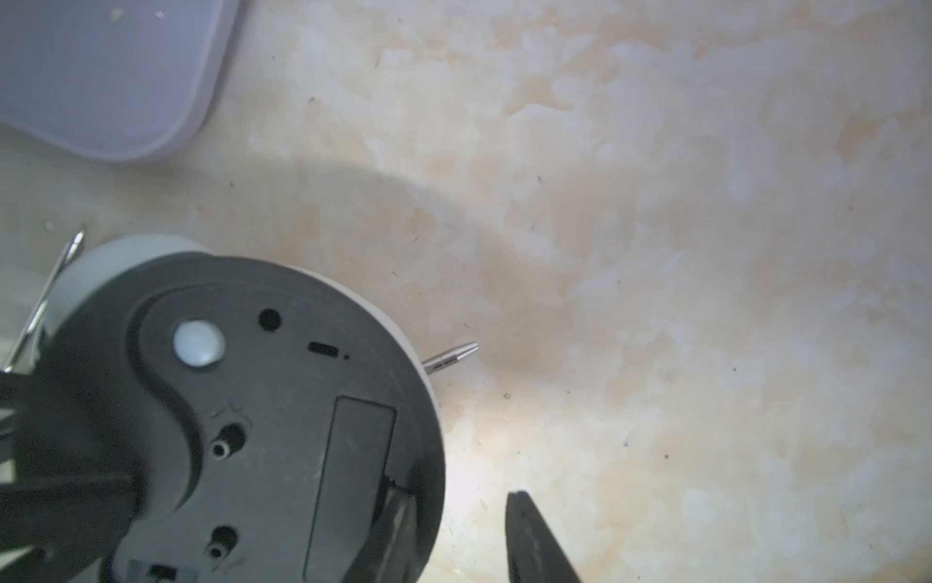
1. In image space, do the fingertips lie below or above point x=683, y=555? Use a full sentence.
The fingertips appear above point x=683, y=555 in the photo.
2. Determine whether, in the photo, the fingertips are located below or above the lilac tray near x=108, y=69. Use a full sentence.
In the photo, the fingertips are below the lilac tray near x=108, y=69.
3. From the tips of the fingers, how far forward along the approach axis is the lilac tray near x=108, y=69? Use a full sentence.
The lilac tray near x=108, y=69 lies ahead of the gripper tips, along the gripper axis, by 8.5 centimeters.
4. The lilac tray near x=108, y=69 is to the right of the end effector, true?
no
